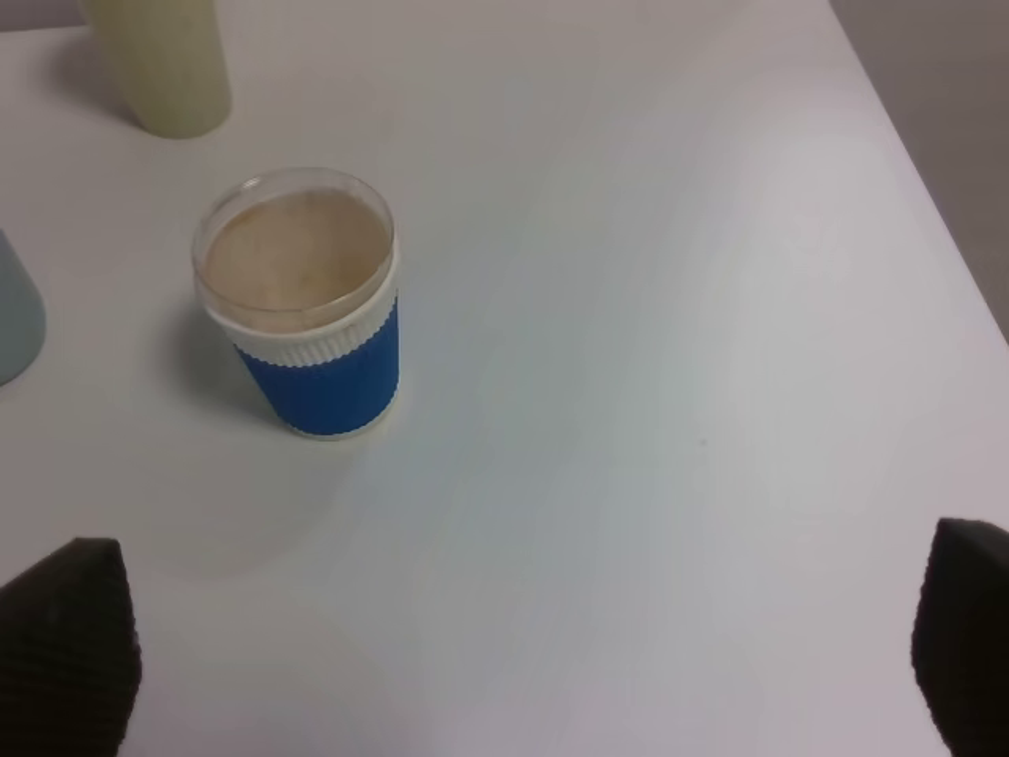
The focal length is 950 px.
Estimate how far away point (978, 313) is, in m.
0.44
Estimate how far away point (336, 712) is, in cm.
33.0
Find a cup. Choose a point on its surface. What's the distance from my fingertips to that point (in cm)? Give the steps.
Where the fingertips would meet: pixel (538, 628), depth ≈ 12.0 cm
Cup: pixel (323, 361), depth ≈ 34.4 cm
Ahead = object depth - fingertip depth = 34.4 - 12.0 = 22.4 cm
Right of the fingertips ≈ -6.9 cm
Down from the fingertips ≈ -3.9 cm
Straight-line distance = √(ahead² + right² + down²) = √(22.4² + (-6.9)² + (-3.9)²) = 23.8 cm
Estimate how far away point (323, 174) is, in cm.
36.9
